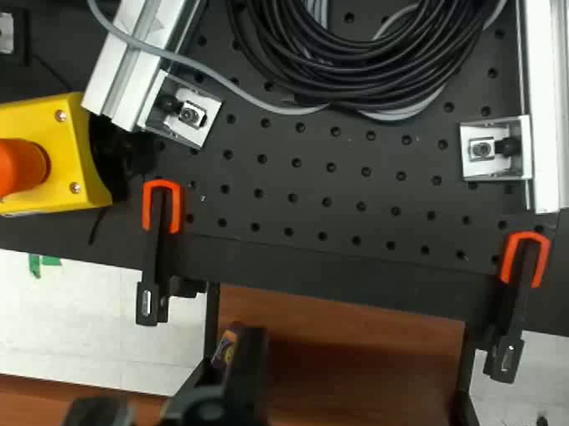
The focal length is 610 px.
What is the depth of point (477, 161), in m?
0.424
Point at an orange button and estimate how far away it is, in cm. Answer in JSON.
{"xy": [38, 159], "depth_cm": 42.2}
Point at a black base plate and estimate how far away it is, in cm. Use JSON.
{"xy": [328, 171], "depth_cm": 44.1}
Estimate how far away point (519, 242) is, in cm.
42.8
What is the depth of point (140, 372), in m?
1.283
